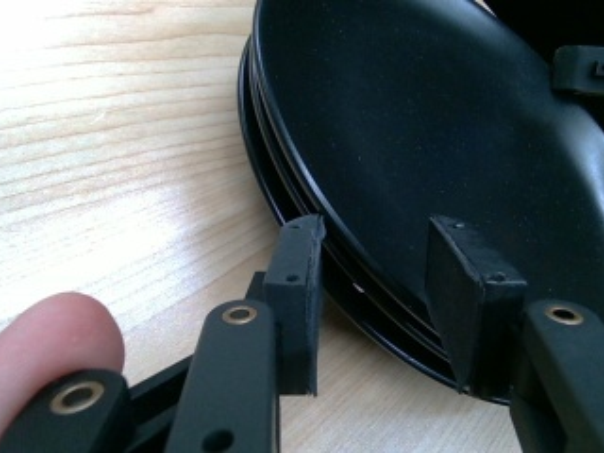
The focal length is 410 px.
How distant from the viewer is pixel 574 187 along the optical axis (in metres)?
0.215

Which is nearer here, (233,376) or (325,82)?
(233,376)

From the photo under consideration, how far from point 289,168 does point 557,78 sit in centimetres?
19.7

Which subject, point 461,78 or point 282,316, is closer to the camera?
point 282,316

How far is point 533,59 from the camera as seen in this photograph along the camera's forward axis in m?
0.227

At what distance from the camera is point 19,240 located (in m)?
0.119

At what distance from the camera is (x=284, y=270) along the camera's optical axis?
3.06 inches

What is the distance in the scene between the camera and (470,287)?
2.84 inches

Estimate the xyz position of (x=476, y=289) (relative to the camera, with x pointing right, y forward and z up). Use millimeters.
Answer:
(31, 70, -11)

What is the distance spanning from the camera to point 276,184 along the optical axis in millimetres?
119

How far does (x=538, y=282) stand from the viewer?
18.0 cm

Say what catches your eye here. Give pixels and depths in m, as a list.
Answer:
- black pan (467, 161): 0.202 m

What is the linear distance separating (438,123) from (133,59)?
140 mm

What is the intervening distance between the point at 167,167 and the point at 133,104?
2.8cm

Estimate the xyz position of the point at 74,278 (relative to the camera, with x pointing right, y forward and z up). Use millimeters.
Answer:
(-63, 120, -14)

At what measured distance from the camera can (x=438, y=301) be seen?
0.089m

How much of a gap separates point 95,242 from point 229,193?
47mm

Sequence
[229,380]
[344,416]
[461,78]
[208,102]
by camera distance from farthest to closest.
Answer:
[461,78]
[208,102]
[344,416]
[229,380]
